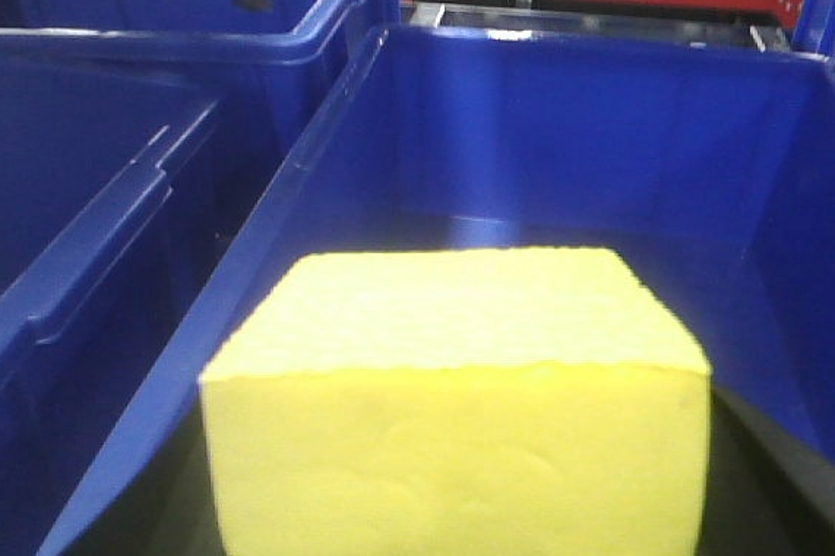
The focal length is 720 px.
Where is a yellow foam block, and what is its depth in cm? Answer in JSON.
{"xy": [462, 432], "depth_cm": 7.6}
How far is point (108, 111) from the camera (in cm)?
49.3
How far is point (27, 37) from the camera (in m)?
0.490
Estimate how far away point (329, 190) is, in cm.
42.8
